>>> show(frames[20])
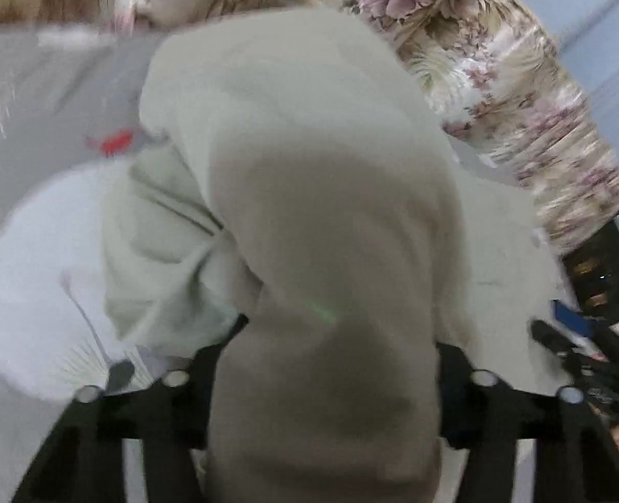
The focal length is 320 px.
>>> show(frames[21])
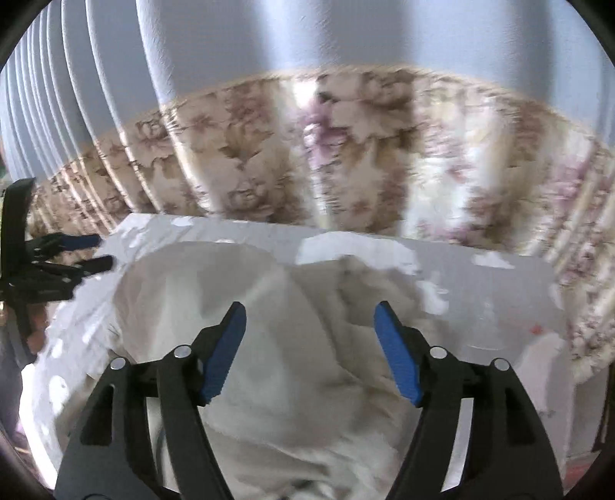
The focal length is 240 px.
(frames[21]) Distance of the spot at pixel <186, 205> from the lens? approx. 58.9 cm
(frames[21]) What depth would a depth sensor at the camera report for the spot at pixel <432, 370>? approx. 6.4 cm
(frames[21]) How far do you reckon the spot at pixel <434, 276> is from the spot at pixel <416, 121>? approx. 25.6 cm
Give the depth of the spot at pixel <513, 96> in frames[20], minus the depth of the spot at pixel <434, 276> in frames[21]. 22.0 cm
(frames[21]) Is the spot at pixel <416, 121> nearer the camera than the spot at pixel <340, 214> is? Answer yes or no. yes
